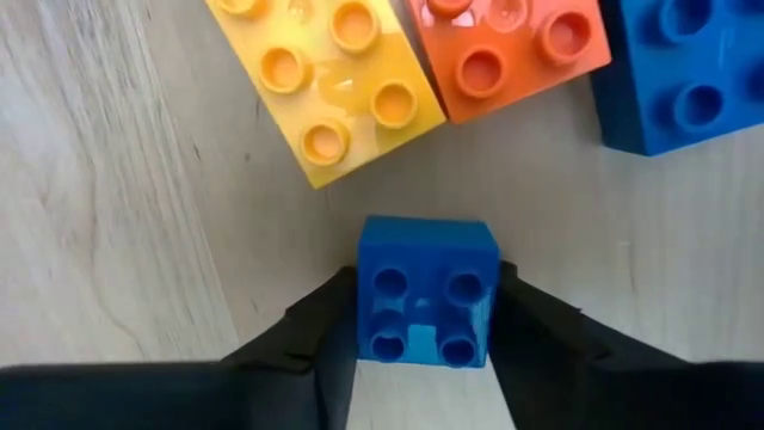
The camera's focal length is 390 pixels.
Before the grasp: does the small blue block @ (425, 307) fit within a 1 cm grip aperture? No.
I'd like to know the distance between the orange block @ (507, 48) and the larger blue block @ (681, 72). Give it in centimetres. 3.1
I need to know which of the orange block @ (507, 48) and the small blue block @ (425, 307) is farther from the camera. small blue block
What's the z-distance of the yellow block @ (328, 78) from the camera? Give it in centimetres. 6.8
What's the 3D distance the small blue block @ (425, 307) to the yellow block @ (328, 78)? Give it in centimetres. 5.2
Say the depth of the larger blue block @ (681, 72). Give it in centimetres. 6.6
